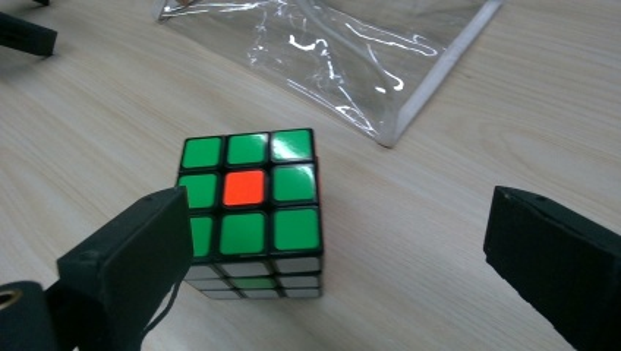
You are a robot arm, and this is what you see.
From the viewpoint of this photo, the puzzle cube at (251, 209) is 11.6 centimetres away.
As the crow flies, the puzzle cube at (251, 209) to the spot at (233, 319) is 6.6 centimetres.
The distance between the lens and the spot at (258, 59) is 25.1 centimetres.
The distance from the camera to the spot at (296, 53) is 25.1 centimetres.
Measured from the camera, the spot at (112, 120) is 22.4 centimetres away.
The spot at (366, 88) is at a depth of 22.6 centimetres.
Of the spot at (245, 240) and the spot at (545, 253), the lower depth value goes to the spot at (545, 253).
